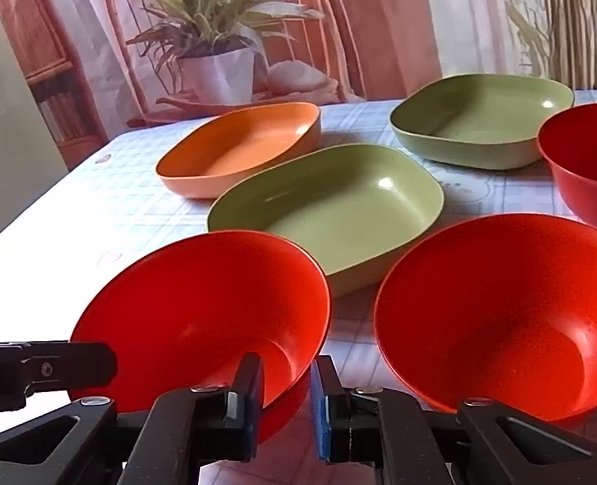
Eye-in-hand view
[request] Quick one: the surface at (x=428, y=446) nearer the lens than the surface at (x=84, y=1)? Return a boolean.
[reply] true
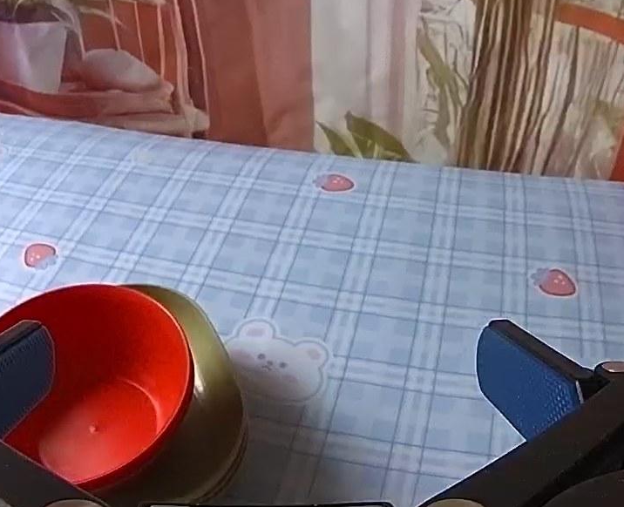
[request] Quick one: the surface at (x=325, y=70) nearer the lens than the surface at (x=297, y=260)? Return a boolean.
[reply] false
